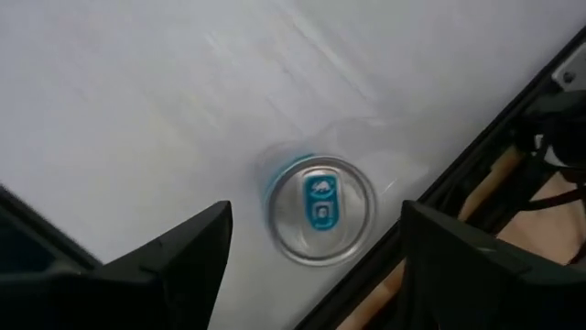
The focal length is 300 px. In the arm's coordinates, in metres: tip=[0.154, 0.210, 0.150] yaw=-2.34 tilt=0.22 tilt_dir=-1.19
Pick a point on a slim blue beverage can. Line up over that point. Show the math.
Slim blue beverage can: pixel (320, 211)
Spot straight below the gripper: (310, 195)
Error right in the image ≈ 0.004 m
Error up in the image ≈ -0.007 m
Image right, in the arm's axes = (cos(yaw), sin(yaw)) = (cos(-2.34), sin(-2.34)) = (-0.696, -0.718)
Image up, in the arm's axes = (-sin(yaw), cos(yaw)) = (0.718, -0.696)
Move = error right × image right + error up × image up = 0.004 × (-0.696, -0.718) + (-0.007) × (0.718, -0.696) = (-0.008, 0.002) m
New position = tip + move = (0.154, 0.210) + (-0.008, 0.002) = (0.146, 0.212) m
Length of the move = √((-0.008)² + 0.002²) = 0.008 m
Already lined up (within 0.02 m)? 0.008 < 0.02, so yes
